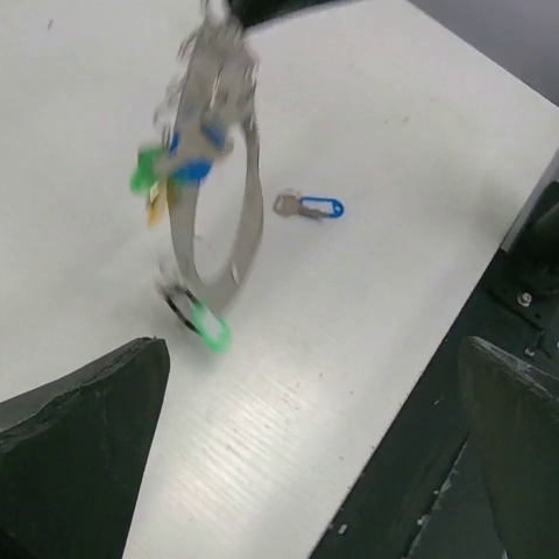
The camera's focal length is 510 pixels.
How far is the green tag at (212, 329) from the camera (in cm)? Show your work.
Real size ≈ 4.1 cm
Opposite edges: (193, 310), (229, 346)
Apparent size = √((229 − 193)² + (346 − 310)²) = 51 px
Distance from the camera = focal length × real size ÷ apparent size = 510 × 4.1 ÷ 51 = 41.0 cm
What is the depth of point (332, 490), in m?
0.383
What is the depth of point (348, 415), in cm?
41.2
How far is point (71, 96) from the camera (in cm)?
48.8
